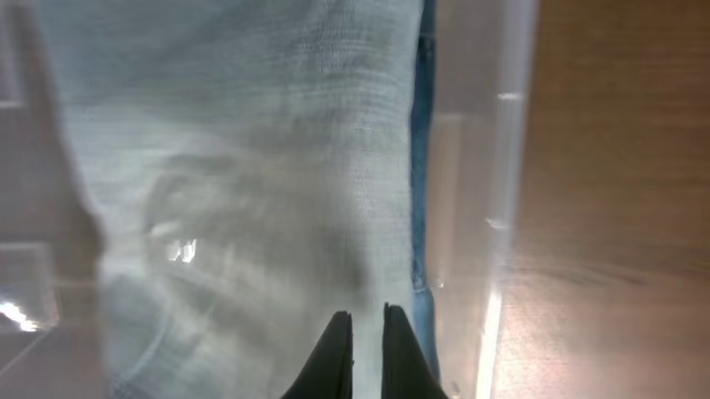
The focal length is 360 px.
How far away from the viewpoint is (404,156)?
0.852 feet

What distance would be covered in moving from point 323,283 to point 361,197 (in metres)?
0.070

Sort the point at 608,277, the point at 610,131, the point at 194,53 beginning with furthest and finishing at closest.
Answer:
the point at 608,277 > the point at 610,131 > the point at 194,53

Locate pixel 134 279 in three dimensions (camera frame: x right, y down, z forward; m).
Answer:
(-0.163, 0.061, 0.268)

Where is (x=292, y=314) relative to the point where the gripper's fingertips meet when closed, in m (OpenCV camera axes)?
(-0.044, 0.053, 0.176)

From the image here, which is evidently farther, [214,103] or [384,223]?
[384,223]

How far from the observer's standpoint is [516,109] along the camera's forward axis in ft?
0.869

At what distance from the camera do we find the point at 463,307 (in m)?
0.294

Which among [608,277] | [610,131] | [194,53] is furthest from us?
[608,277]

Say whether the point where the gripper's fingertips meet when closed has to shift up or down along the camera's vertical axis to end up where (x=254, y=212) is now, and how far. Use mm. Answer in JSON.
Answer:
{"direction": "up", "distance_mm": 25}

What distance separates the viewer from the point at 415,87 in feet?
0.828

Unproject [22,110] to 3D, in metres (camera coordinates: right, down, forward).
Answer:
(-0.228, -0.061, 0.247)

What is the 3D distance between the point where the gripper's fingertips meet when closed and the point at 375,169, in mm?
170

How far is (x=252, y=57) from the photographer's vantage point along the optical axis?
0.233 m

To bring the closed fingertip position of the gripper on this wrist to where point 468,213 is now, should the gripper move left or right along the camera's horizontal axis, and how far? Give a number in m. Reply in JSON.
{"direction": "right", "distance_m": 0.090}

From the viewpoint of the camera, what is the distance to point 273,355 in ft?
0.900

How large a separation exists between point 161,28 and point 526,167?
274 millimetres

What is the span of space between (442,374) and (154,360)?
0.235 m

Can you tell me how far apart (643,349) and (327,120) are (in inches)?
13.20

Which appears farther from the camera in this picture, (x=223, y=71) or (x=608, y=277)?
(x=608, y=277)

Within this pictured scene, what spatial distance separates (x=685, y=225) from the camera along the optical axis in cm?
29.0

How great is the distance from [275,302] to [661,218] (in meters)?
0.314

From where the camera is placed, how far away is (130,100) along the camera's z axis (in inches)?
9.42

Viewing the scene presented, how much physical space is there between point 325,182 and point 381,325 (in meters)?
0.116

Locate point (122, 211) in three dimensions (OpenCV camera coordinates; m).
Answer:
(-0.165, 0.009, 0.258)

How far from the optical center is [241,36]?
0.230 metres

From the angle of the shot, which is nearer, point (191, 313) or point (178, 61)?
point (178, 61)
